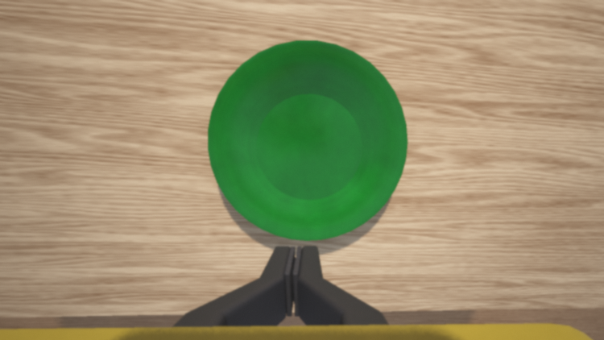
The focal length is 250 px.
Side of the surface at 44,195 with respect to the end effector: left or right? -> left
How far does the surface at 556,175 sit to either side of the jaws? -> 29.6 cm to the right
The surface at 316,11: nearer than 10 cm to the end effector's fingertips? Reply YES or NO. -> NO
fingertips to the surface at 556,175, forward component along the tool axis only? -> approximately 19.5 cm
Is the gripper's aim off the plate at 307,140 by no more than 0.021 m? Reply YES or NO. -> NO
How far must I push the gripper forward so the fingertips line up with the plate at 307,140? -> approximately 17.0 cm
